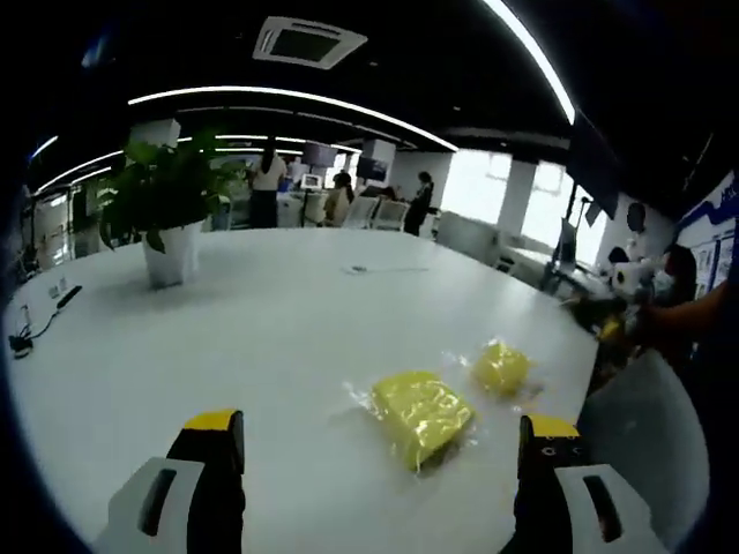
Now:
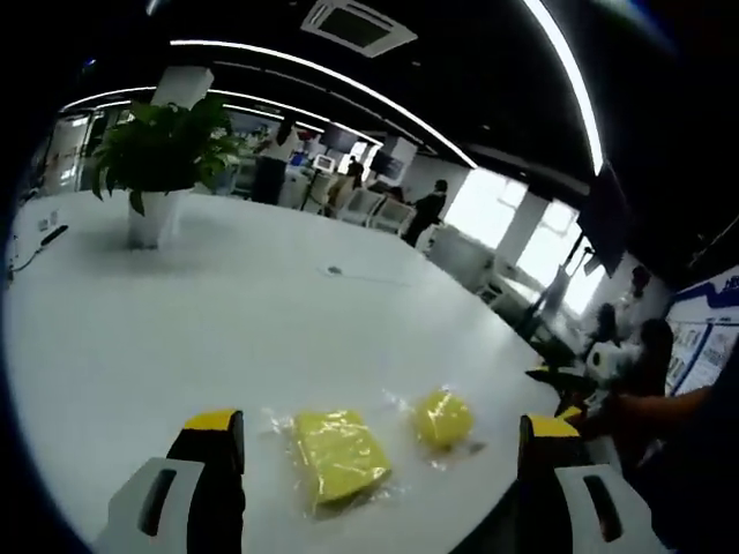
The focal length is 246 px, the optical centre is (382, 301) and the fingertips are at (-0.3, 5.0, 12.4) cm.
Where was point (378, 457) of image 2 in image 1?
[460, 407]
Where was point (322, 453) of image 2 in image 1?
[410, 411]
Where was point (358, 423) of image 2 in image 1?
[435, 379]
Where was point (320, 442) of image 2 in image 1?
[405, 402]
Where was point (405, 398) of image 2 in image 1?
[464, 356]
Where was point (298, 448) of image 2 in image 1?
[385, 412]
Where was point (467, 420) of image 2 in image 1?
[523, 365]
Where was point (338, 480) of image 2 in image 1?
[433, 432]
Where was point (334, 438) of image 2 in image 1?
[417, 396]
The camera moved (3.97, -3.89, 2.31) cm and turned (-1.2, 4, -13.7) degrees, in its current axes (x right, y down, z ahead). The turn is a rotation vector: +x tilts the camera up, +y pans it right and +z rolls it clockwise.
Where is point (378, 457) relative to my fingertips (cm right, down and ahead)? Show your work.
Same point in image 1: (460, 407)
Lens distortion: too large to triangulate
Depth ≈ 20.0 cm
Right of the camera ≈ -0.4 cm
Down from the camera ≈ 14.9 cm
Offset = (right, down, depth) - fingertips = (-0.4, 14.9, 20.0) - (-0.3, 5.0, 12.4) = (-0.1, 9.9, 7.6) cm
Between the fingers? no
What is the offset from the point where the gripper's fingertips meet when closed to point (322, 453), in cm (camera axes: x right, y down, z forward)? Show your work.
Same point in image 1: (410, 411)
Lens distortion: too large to triangulate
Depth ≈ 18.0 cm
Right of the camera ≈ -5.2 cm
Down from the camera ≈ 13.3 cm
Offset = (right, down, depth) - fingertips = (-5.2, 13.3, 18.0) - (-0.3, 5.0, 12.4) = (-4.9, 8.3, 5.6) cm
Between the fingers? no
